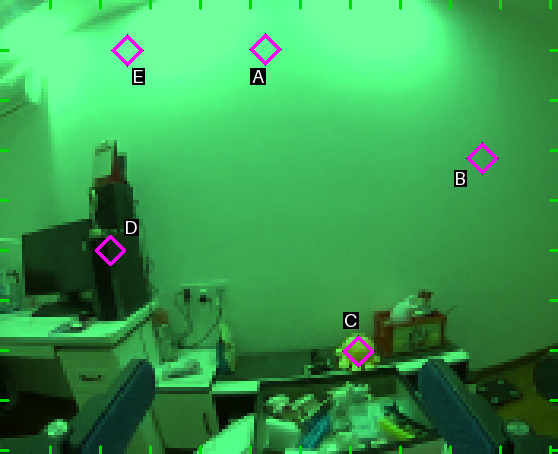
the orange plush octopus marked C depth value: 1.23 metres
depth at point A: 1.51 metres
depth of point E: 1.51 metres
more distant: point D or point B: point B
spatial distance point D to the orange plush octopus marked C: 1.13 metres
